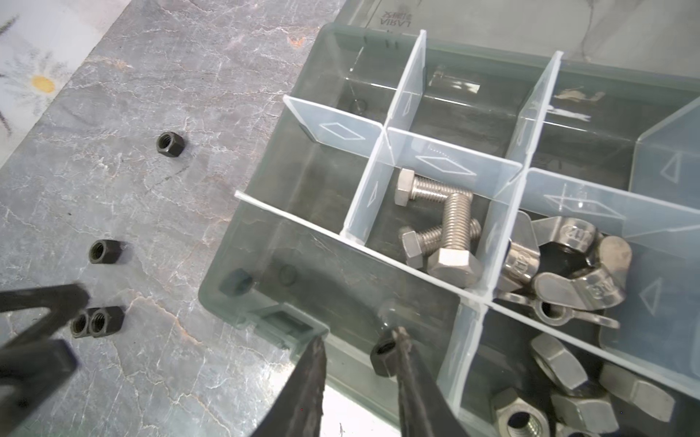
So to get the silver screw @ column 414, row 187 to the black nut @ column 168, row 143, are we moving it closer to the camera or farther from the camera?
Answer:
Farther.
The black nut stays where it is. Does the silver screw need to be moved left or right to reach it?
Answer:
Left.
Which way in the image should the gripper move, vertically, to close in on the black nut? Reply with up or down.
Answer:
Up.
